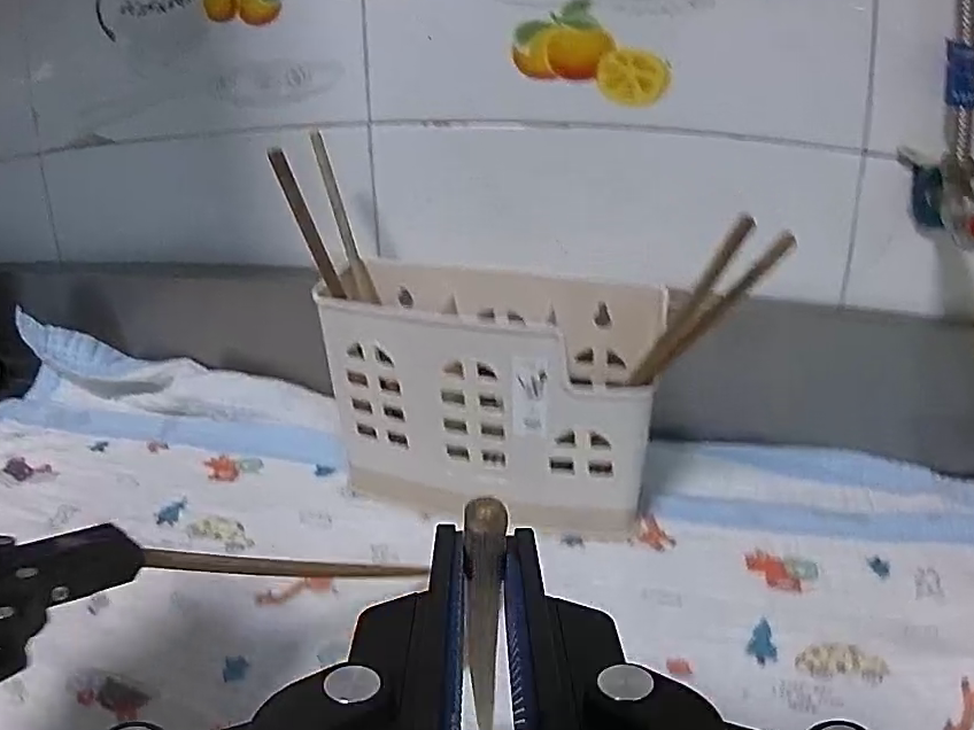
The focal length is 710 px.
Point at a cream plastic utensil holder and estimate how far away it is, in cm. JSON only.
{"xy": [473, 385], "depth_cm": 38.0}
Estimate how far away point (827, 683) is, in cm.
30.3
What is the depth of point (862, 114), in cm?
37.6
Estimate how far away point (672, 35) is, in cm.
38.4
